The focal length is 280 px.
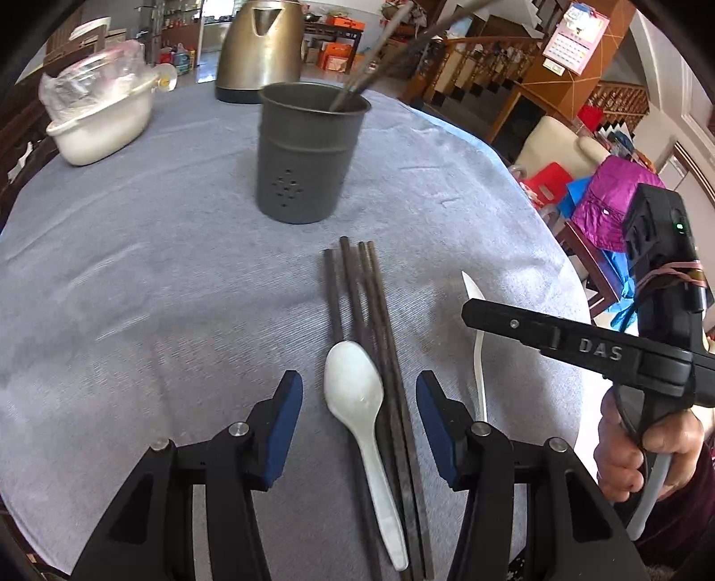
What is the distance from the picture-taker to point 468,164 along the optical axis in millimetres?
382

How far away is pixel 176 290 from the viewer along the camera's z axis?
160 millimetres

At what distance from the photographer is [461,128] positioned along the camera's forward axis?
2.085 meters

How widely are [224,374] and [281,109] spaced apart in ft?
0.520

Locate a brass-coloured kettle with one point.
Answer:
(262, 45)

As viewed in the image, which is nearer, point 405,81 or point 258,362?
point 258,362

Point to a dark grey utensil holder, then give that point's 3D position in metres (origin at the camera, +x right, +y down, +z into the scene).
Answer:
(304,165), at (-0.035, -0.092, 0.160)

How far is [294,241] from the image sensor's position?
20.9cm

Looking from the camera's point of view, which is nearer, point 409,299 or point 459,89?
point 409,299

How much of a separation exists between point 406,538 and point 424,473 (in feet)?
0.148

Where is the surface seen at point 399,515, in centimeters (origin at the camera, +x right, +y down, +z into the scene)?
(2.5, 12.3, 12.6)

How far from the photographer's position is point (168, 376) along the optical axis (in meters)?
0.132

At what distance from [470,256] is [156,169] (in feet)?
1.168

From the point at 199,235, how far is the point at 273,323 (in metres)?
0.100

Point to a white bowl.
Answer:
(98, 125)

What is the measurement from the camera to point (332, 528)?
0.115m

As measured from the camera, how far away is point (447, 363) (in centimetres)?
19.0

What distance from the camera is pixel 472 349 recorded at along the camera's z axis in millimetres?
202

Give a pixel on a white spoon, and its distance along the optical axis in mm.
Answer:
(352,384), 149 mm

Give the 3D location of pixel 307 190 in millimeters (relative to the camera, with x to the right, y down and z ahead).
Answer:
(-35, -84, 183)
